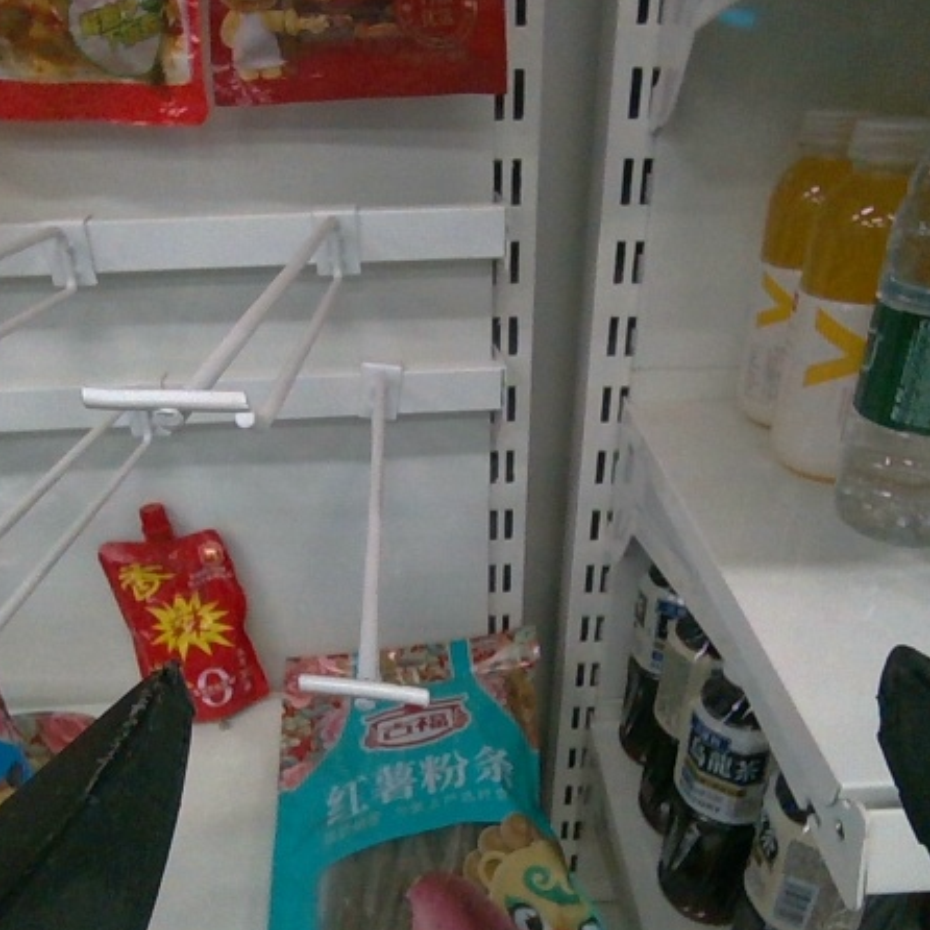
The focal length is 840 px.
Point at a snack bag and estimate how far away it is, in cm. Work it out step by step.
Pixel: (284, 46)
Edges: (213, 49), (505, 49)
Size in the image = 505 - 213 = 292 px
Physical size ~ 14.5 cm
Depth = focal length * physical size / size in the image = 840 * 14.5 / 292 = 41.7 cm
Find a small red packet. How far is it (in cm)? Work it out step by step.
Pixel: (174, 582)
Edges: (132, 631), (242, 590)
Size in the image = sqrt((242 - 132)**2 + (631 - 590)**2) = 117 px
Physical size ~ 8.7 cm
Depth = focal length * physical size / size in the image = 840 * 8.7 / 117 = 62.5 cm
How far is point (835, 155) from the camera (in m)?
0.445
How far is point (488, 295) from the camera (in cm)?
53.6
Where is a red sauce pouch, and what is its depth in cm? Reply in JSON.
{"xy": [109, 57], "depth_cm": 41.2}
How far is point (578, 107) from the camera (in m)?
0.513
